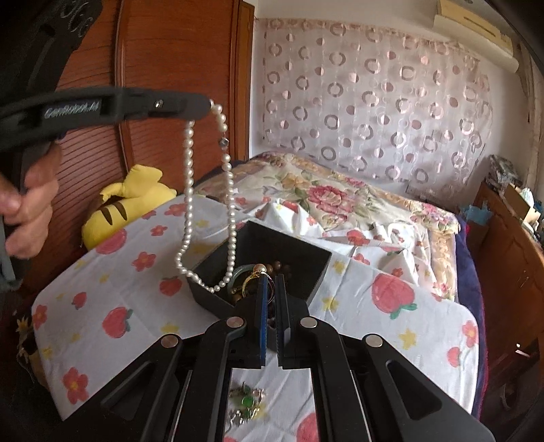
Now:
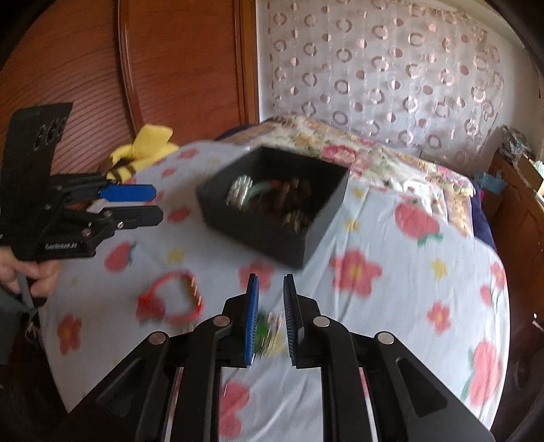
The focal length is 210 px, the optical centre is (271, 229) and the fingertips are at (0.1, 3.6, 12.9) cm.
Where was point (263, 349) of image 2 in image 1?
[249, 415]
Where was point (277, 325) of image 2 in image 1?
[260, 397]
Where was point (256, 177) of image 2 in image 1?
[242, 256]
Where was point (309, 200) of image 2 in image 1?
[289, 283]
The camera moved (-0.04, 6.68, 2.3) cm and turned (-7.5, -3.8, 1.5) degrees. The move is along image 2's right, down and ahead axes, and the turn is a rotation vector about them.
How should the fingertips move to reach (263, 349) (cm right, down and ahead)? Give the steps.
Same point in image 1: (249, 415)
Lens distortion: too large to triangulate
Depth ≈ 14.3 cm
Right of the camera ≈ -0.6 cm
Down from the camera ≈ 9.3 cm
From the fingertips = (right, down, depth) - fingertips = (-0.6, 9.3, 14.3) - (0.1, 3.6, 12.9) = (-0.7, 5.7, 1.4) cm
Would the fingertips close on that exact spot? no
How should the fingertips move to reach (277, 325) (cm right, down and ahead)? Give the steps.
Same point in image 1: (260, 397)
Lens distortion: too large to triangulate
Depth ≈ 15.6 cm
Right of the camera ≈ 0.5 cm
Down from the camera ≈ 7.7 cm
From the fingertips = (right, down, depth) - fingertips = (0.5, 7.7, 15.6) - (0.1, 3.6, 12.9) = (0.4, 4.1, 2.7) cm
Would the fingertips close on that exact spot? no
